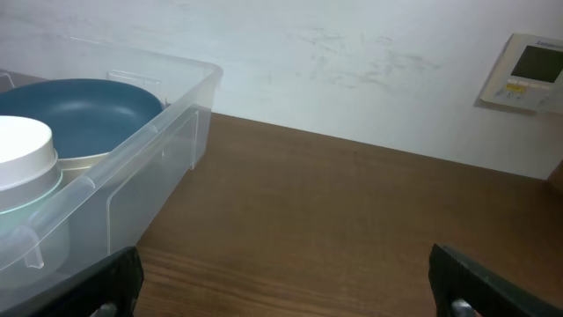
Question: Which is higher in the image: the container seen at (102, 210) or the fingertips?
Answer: the container seen at (102, 210)

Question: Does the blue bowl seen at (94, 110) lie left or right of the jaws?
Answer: left

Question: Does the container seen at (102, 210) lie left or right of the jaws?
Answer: left

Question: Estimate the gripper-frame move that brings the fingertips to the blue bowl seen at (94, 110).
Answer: 0.282 m left, 0.042 m down, 0.346 m forward

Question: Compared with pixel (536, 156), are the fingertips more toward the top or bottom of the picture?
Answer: bottom

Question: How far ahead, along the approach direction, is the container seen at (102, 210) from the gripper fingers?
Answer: 0.097 m

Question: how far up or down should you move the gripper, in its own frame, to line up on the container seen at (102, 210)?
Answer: 0.048 m down

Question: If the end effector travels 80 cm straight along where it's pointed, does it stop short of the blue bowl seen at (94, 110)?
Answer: no

